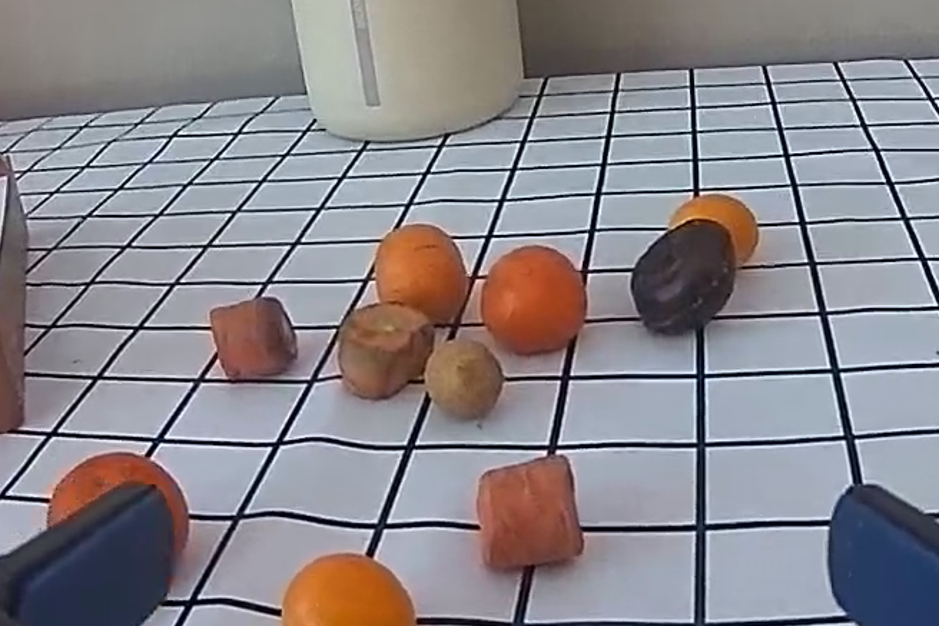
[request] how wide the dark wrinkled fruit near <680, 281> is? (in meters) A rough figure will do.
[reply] Around 0.04 meters
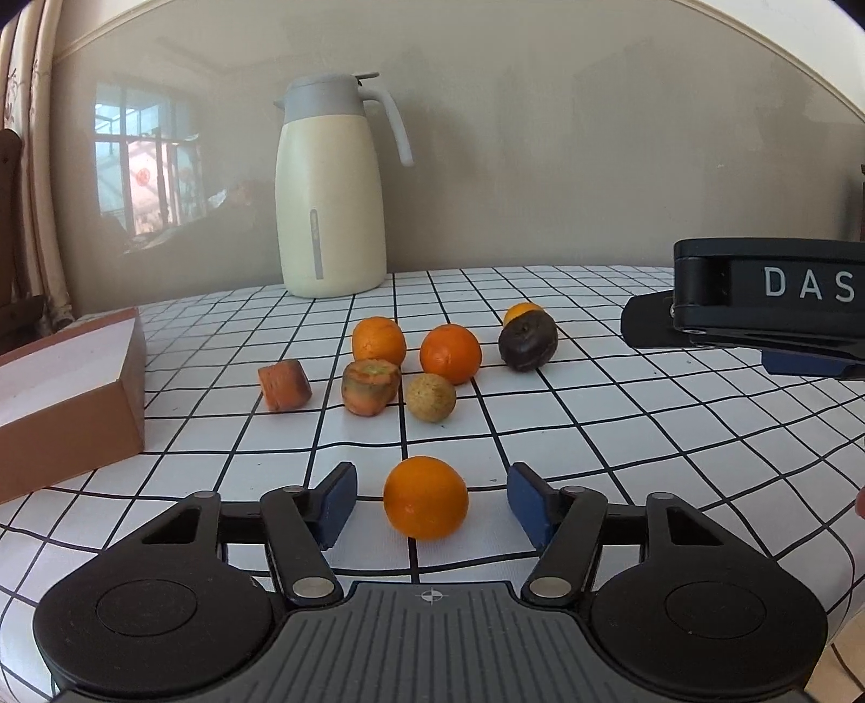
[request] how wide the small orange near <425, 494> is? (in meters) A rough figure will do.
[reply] Around 0.03 meters
